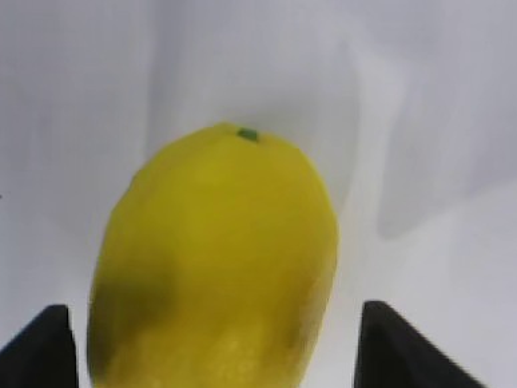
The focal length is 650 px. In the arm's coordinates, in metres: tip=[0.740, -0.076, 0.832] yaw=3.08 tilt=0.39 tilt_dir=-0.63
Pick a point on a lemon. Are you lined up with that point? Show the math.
Lemon: at (214, 289)
Going straight down, the gripper lands at: (210, 347)
Gap right in the image ≈ 0.000 m
Gap up in the image ≈ 0.011 m
Image right, in the arm's axes = (cos(yaw), sin(yaw)) = (cos(3.08), sin(3.08)) = (-0.998, 0.062)
Image up, in the arm's axes = (-sin(yaw), cos(yaw)) = (-0.062, -0.998)
Move = gap right × image right + gap up × image up = 0.000 × (-0.998, 0.062) + 0.011 × (-0.062, -0.998) = (-0.001, -0.011) m
Target = tip + move = (0.740, -0.076) + (-0.001, -0.011) = (0.739, -0.087) m
Distance to move = √((-0.001)² + (-0.011)²) = 0.011 m
Lined up (within 0.02 m)? 0.011 < 0.02, so yes
